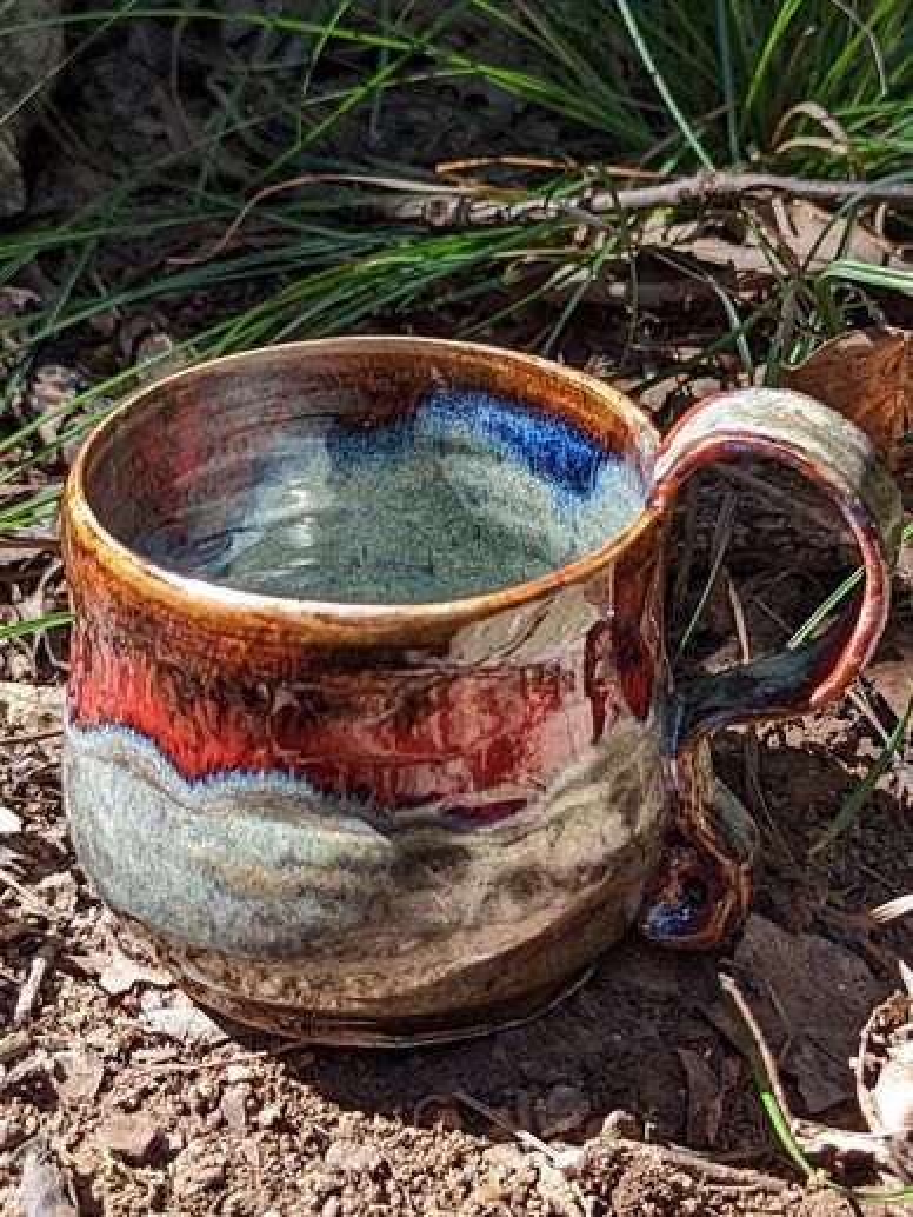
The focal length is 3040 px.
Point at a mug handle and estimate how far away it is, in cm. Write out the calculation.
Location: (768, 681)
Opposite edges: (692, 945), (810, 398)
Size in pixels = √((810 − 692)² + (945 − 398)²) = 560 px
True size ≈ 8.3 cm
Distance = focal length × true size ÷ size in pixels = 3040 × 8.3 ÷ 560 = 45.1 cm
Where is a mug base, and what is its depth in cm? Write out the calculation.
Location: (389, 1029)
Opposite edges: (196, 1001), (591, 973)
Size in pixels = √((591 − 196)² + (1001 − 973)²) = 396 px
True size ≈ 6.0 cm
Distance = focal length × true size ÷ size in pixels = 3040 × 6.0 ÷ 396 = 46.1 cm
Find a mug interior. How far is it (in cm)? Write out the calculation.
Location: (370, 471)
Opposite edges: (83, 476), (648, 462)
Size in pixels = √((648 − 83)² + (476 − 462)²) = 565 px
True size ≈ 9.4 cm
Distance = focal length × true size ÷ size in pixels = 3040 × 9.4 ÷ 565 = 50.6 cm
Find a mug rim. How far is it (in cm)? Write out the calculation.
Location: (307, 608)
Opposite edges: (67, 537), (645, 500)
Size in pixels = √((645 − 67)² + (537 − 500)²) = 579 px
True size ≈ 8.1 cm
Distance = focal length × true size ÷ size in pixels = 3040 × 8.1 ÷ 579 = 42.5 cm
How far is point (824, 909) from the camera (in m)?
0.500
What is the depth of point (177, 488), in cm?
50.0
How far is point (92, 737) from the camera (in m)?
0.452
